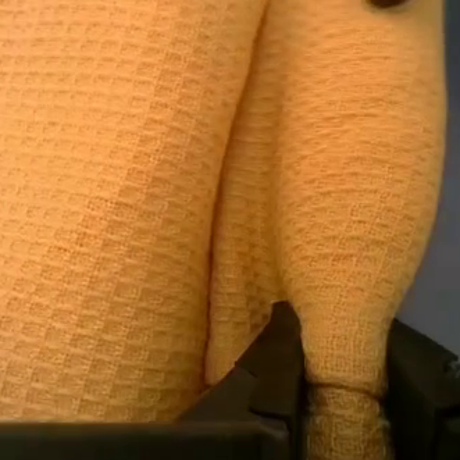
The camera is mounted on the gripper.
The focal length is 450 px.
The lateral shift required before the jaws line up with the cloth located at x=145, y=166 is 1.6 inches to the left.
